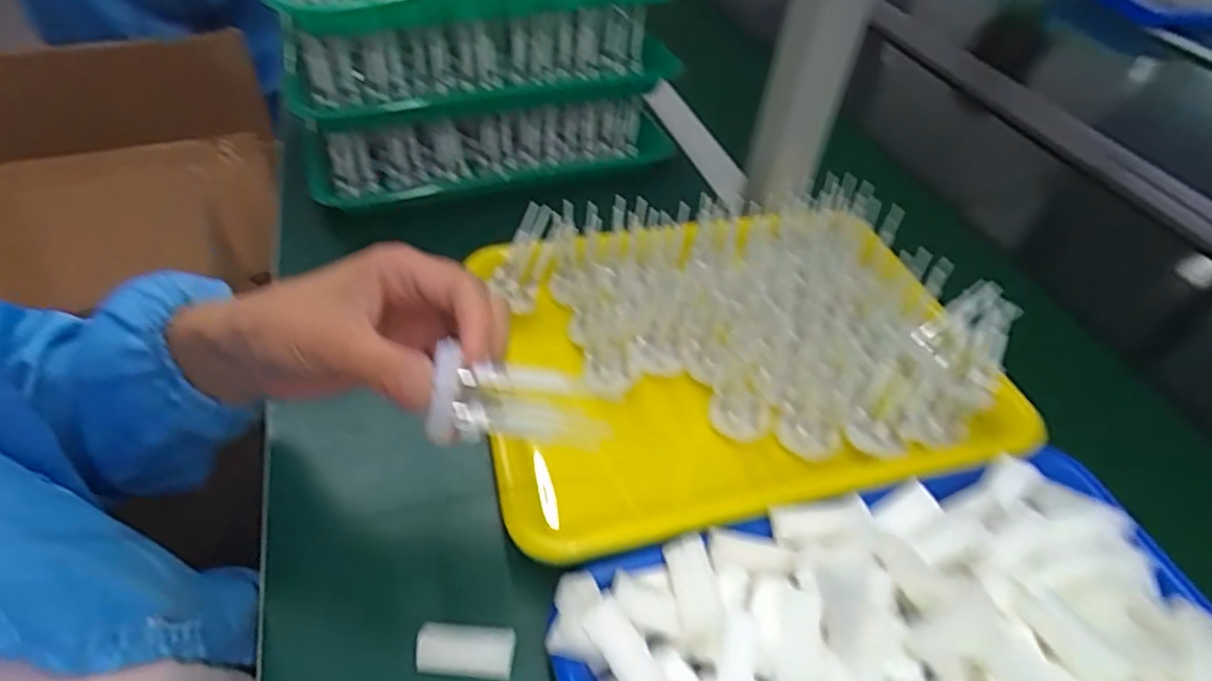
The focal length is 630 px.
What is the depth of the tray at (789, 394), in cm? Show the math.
Endpoints: (491, 438), (1018, 316)
Real span ≈ 36.3 cm
Apparent span = √((1018 − 491)² + (438 − 316)²) = 541 px
Distance = focal length × real span ÷ apparent span = 630 × 36.3 ÷ 541 = 42.3 cm
